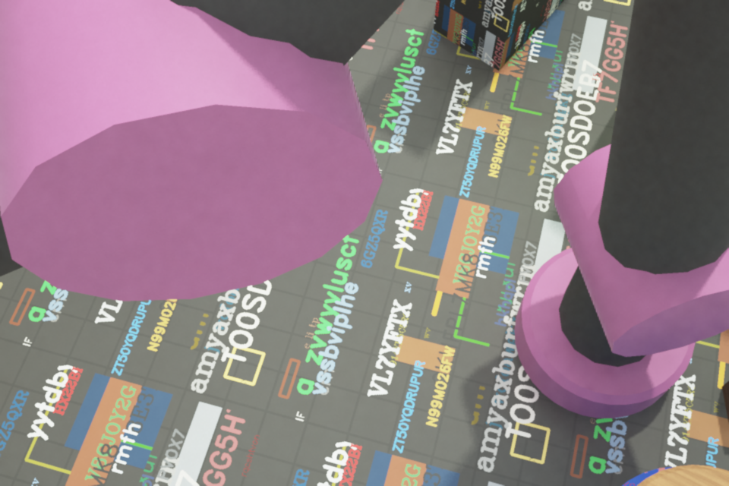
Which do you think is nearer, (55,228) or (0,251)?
(55,228)

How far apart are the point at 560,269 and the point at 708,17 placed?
288 millimetres

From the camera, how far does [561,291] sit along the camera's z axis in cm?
49.0

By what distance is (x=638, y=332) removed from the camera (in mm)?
378

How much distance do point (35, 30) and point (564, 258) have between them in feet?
1.270

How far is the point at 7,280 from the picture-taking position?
1.752 feet

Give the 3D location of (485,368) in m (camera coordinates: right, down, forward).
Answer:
(0.069, 0.072, 0.507)

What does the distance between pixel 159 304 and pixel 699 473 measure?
318mm

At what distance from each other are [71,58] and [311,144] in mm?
43

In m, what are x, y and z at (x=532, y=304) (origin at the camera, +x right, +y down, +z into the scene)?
(0.093, 0.034, 0.487)

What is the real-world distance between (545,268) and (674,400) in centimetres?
10.4

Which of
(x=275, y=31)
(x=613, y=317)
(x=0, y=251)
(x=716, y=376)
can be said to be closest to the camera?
(x=275, y=31)

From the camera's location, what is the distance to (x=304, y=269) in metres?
0.536

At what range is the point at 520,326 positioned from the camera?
49.2 centimetres

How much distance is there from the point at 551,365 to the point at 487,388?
0.046 metres

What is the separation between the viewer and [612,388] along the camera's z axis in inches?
18.34

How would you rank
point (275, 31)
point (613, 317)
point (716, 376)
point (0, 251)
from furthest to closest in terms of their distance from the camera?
point (716, 376) → point (613, 317) → point (0, 251) → point (275, 31)

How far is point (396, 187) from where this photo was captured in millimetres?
561

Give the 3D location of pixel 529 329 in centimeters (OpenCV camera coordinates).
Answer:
(9.0, 4.7, 48.2)

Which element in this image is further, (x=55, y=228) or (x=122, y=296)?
(x=122, y=296)

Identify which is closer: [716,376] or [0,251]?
[0,251]

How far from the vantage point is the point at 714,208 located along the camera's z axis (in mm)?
305

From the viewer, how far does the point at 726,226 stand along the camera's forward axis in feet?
1.070
